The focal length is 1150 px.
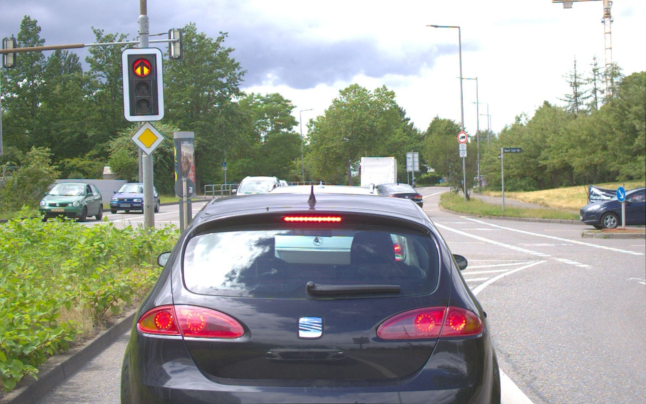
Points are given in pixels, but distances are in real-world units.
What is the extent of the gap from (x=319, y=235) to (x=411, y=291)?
1.77 feet

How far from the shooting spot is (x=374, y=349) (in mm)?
4774

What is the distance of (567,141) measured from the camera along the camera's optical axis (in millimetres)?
78865

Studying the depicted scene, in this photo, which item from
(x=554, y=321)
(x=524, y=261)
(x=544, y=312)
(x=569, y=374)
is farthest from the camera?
(x=524, y=261)

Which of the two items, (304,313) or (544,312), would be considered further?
(544,312)

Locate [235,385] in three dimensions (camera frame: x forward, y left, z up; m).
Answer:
(4.77, 0.35, -0.77)

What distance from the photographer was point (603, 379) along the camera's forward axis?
354 inches

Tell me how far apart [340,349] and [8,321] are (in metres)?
3.67

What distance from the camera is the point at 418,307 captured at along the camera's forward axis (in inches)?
190

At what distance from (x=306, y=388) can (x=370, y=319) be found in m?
0.43

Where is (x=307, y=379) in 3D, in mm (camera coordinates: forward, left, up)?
(4757, 56, -745)

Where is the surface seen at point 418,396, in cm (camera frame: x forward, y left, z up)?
(485, -41, -83)

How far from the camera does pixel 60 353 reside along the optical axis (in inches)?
315

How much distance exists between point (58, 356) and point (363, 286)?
12.3ft

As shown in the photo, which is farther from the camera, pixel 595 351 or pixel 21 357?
pixel 595 351

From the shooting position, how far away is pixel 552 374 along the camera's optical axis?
9.35m

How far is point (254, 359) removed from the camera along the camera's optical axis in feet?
15.7

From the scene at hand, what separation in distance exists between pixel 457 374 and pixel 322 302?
65cm

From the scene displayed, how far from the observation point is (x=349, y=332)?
15.7ft

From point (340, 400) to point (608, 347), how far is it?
263 inches

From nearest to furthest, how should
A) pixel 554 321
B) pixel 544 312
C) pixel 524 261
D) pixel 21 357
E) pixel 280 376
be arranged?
pixel 280 376 < pixel 21 357 < pixel 554 321 < pixel 544 312 < pixel 524 261

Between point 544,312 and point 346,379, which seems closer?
point 346,379

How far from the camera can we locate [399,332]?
4.90 meters
